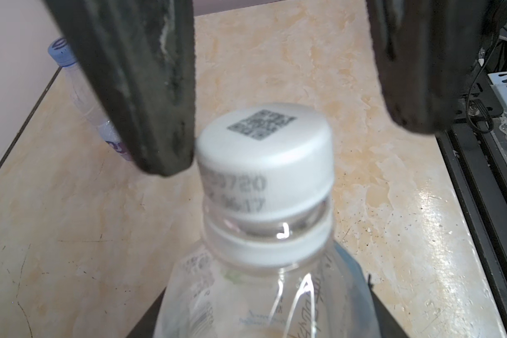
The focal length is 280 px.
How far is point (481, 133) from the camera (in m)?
0.35
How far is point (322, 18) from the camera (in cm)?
53.8
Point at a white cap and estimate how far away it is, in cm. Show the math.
Pixel: (263, 149)
Edges: (199, 168), (333, 158)
Size in pixels = √((333 − 199)² + (168 − 158)²) = 134 px
Physical size ≈ 3.0 cm
Depth = focal length × physical size ÷ size in pixels = 280 × 3.0 ÷ 134 = 6.3 cm
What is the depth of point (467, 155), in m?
0.34
